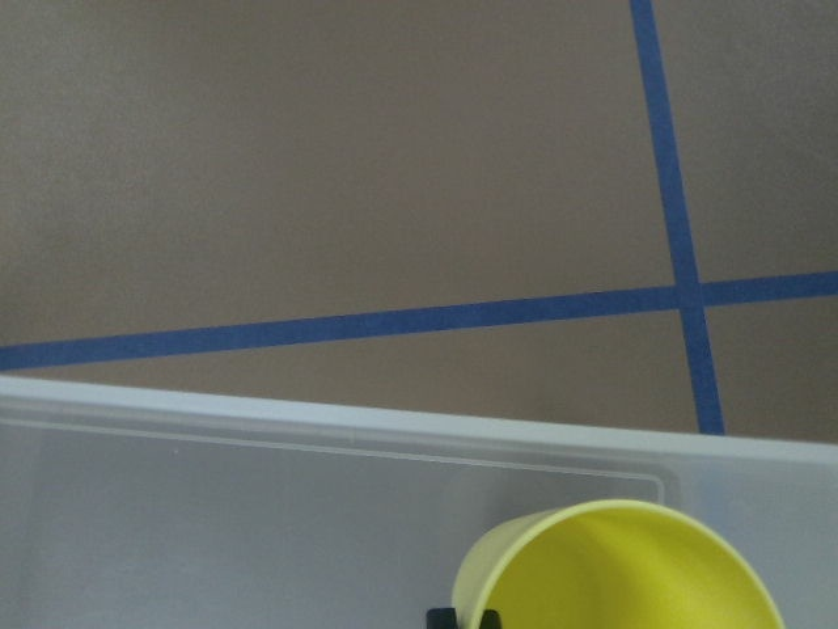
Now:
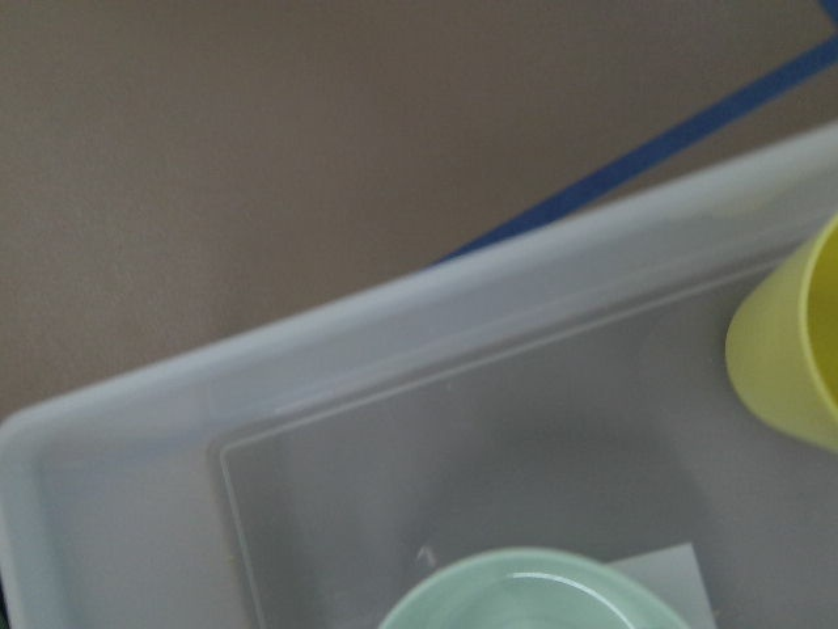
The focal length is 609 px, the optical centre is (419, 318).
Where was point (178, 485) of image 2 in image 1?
out of view
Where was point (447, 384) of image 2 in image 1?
[175, 447]
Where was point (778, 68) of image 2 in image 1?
[610, 285]
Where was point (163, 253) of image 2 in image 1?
out of view
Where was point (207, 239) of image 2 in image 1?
[21, 207]
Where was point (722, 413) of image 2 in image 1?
[408, 582]
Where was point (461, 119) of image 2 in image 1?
[309, 202]
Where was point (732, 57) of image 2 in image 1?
[575, 256]
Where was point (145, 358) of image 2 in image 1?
out of view
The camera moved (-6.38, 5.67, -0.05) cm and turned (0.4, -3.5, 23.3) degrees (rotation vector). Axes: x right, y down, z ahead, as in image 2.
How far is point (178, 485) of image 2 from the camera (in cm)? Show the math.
Match in image 1: out of view, so can't triangulate
Estimated depth ≈ 25.0 cm
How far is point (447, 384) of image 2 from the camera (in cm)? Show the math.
Match in image 1: (175, 447)
Lens distortion: small
Without the rotation = (175, 447) rotated by (-0.4, 3.5, -23.3) degrees = (286, 526)
Shift in x = 286 - 447 = -161 px
Pixels from centre = 286 - 419 = -133 px
Depth = (focal length × move right - pixels from centre × move ahead) / shift = (609 × (-6.38) - (-133) × (-0.05)) / (-161) = (-3885.42 - 6.65) / (-161) = -3892.07 / (-161) = 24.2 cm
